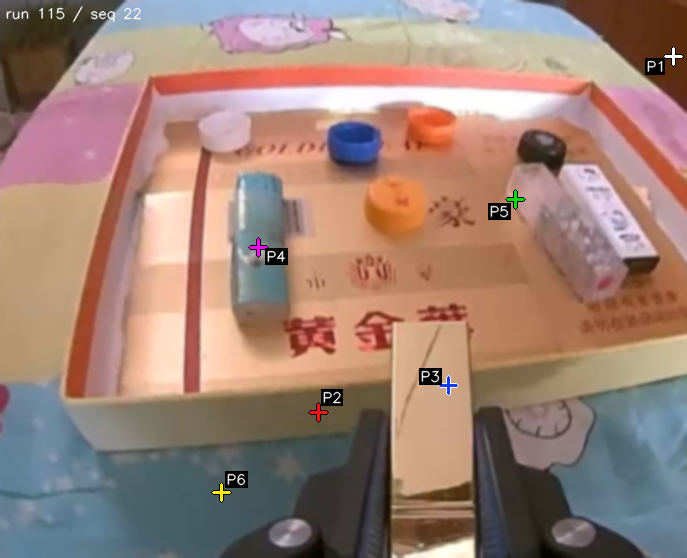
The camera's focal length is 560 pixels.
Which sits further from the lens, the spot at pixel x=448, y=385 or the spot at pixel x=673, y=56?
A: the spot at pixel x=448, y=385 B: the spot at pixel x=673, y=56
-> B
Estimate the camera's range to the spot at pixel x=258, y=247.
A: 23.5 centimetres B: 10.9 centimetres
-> A
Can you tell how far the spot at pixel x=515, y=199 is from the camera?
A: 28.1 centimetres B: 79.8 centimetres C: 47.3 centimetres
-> A
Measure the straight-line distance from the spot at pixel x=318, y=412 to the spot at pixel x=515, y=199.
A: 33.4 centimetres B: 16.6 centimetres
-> B
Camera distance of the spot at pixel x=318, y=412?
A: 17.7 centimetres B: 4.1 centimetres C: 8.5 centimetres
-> A
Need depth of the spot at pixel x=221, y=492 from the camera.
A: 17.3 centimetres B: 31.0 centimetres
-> A
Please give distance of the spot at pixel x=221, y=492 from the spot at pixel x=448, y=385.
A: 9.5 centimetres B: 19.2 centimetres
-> A
